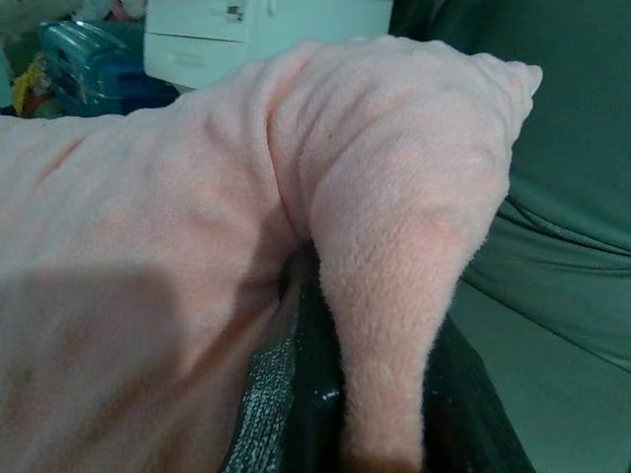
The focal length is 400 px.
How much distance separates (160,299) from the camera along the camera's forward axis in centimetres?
9.3

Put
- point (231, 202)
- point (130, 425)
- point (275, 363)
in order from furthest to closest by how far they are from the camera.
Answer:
1. point (231, 202)
2. point (130, 425)
3. point (275, 363)

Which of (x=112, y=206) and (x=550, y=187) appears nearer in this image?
(x=112, y=206)

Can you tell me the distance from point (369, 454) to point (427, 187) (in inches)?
1.58

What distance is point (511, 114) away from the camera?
4.70 inches

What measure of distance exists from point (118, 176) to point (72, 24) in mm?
1370

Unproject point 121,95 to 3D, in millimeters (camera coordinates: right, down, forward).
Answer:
(-431, -303, 884)

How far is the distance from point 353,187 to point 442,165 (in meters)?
0.016

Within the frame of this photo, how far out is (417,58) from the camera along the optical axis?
10.3 centimetres

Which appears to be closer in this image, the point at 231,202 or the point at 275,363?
the point at 275,363

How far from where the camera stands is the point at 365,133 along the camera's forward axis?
8.0 cm

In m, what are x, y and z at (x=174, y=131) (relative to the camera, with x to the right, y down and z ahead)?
(-0.042, -0.030, 0.119)

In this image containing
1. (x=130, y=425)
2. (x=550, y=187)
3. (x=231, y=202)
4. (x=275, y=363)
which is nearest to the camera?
(x=275, y=363)

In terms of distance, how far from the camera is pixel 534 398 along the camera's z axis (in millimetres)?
572

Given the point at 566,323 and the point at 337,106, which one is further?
the point at 566,323

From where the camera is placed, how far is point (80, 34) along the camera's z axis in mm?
1039

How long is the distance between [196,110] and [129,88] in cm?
90.0

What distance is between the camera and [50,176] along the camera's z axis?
12.9 centimetres

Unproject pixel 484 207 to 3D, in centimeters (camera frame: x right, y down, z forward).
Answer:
(2.9, -0.5, 7.2)

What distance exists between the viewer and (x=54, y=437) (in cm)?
8.4

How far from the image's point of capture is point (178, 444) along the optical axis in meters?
0.080

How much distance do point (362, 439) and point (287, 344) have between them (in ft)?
0.056
